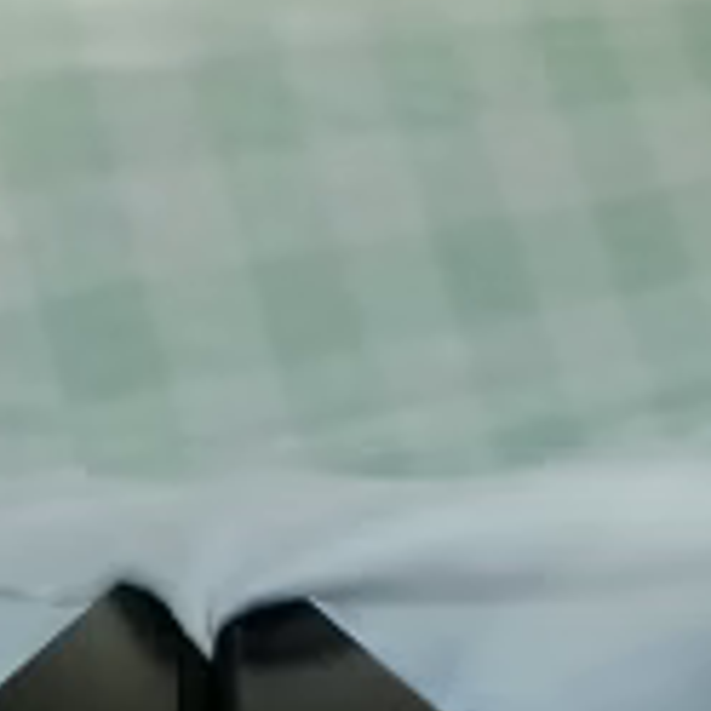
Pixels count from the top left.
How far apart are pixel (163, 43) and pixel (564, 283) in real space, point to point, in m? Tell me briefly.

Around 0.182 m, point to point.

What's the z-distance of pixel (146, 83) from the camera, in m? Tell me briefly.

About 0.488 m.

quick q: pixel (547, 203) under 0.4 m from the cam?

No

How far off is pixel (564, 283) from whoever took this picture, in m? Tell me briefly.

I'd say 0.551 m.

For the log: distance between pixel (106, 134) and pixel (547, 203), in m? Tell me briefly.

Around 0.182 m, point to point.

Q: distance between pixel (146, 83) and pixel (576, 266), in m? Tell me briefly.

Around 0.186 m.

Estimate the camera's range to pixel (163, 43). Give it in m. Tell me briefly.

The depth is 0.494 m.

